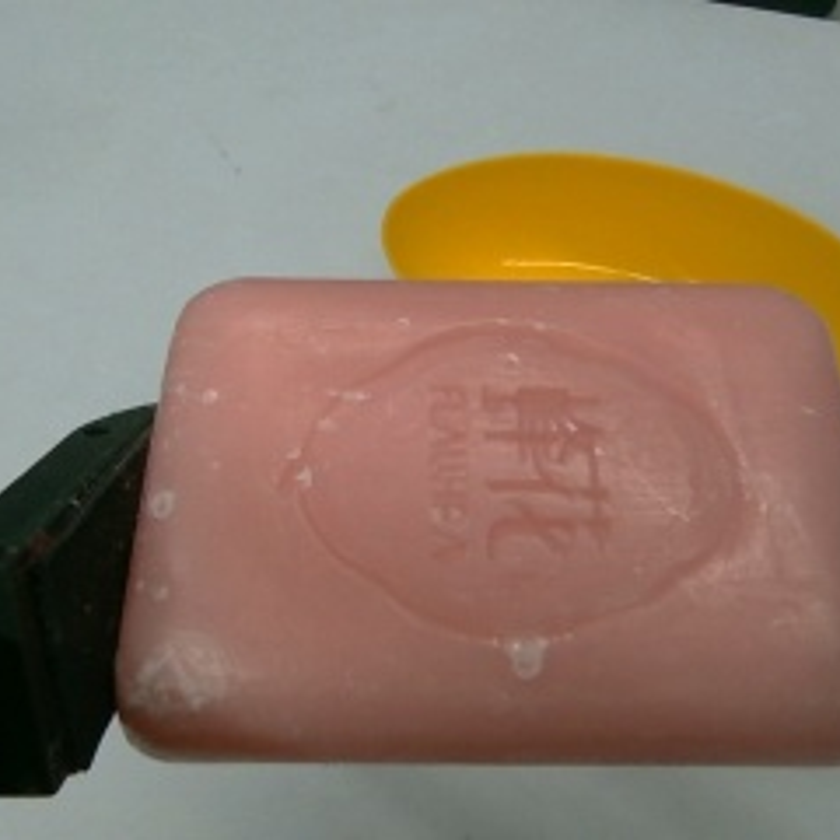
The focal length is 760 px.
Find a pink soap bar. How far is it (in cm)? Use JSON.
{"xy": [509, 540], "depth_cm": 7.2}
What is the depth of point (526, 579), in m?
0.070
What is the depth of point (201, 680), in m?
0.067
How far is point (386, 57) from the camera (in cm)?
35.3
